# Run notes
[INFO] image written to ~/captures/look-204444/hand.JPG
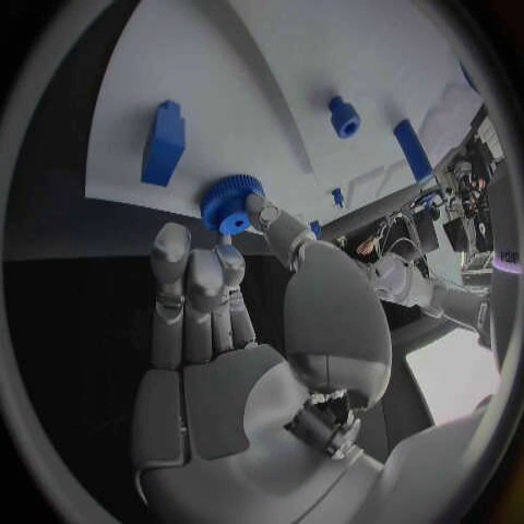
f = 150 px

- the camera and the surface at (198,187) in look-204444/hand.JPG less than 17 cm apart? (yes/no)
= Yes
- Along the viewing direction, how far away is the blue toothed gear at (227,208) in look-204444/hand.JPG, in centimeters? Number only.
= 11.6
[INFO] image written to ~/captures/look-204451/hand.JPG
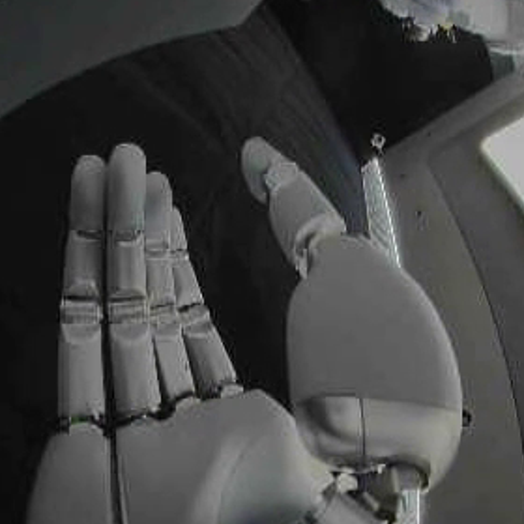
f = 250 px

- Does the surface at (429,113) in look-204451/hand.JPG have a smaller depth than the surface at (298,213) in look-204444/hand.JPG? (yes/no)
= No
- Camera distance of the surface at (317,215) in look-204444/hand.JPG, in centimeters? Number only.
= 25.6
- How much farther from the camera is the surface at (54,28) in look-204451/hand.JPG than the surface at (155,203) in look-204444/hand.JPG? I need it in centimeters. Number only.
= 3.6
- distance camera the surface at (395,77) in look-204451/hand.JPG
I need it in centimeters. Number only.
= 194.0
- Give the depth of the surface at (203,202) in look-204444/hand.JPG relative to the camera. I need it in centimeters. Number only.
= 11.6
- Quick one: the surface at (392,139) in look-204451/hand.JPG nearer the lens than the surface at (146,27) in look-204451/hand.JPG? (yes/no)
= No
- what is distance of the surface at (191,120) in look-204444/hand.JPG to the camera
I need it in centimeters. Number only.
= 5.7
